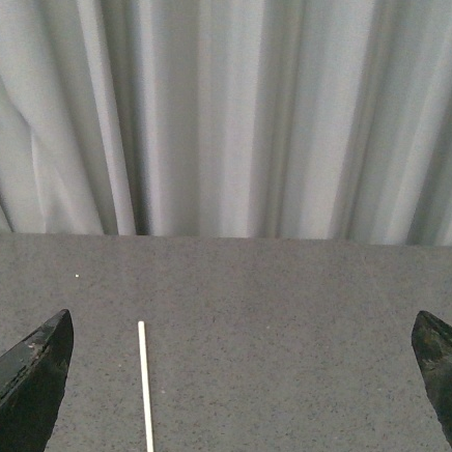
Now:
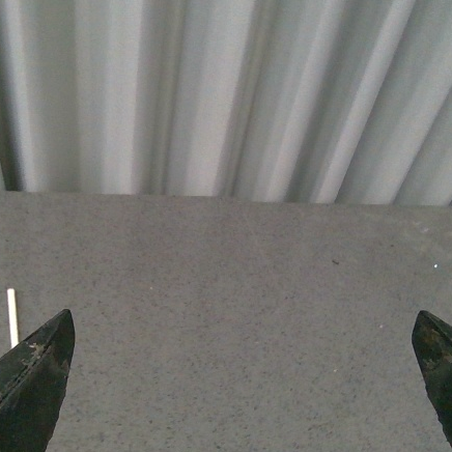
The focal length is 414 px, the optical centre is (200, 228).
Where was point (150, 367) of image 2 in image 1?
[268, 404]
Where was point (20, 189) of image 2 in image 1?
[148, 233]
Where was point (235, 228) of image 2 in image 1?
[353, 271]
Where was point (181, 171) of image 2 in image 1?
[296, 215]
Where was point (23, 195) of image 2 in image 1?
[151, 239]
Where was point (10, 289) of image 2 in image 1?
[140, 322]
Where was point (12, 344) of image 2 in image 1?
[142, 371]
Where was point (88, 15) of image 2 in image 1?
[210, 78]
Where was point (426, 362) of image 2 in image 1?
on the gripper
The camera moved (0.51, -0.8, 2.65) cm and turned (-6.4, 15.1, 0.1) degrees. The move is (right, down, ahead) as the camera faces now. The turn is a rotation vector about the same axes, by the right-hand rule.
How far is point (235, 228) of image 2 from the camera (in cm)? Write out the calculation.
In image 1: (353, 271)
Lens distortion: small
Corrected for the turn = (353, 271) rotated by (6.4, -15.1, -0.1) degrees = (237, 223)
Parallax in y = 223 - 228 = -5 px, too small to triangulate
Depth: about 62.1 cm
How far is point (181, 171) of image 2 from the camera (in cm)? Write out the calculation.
In image 1: (296, 215)
Lens distortion: small
Corrected for the turn = (296, 215) rotated by (6.4, -15.1, -0.1) degrees = (185, 169)
Parallax in x = 185 - 181 = 4 px, too small to triangulate
Depth: about 69.0 cm
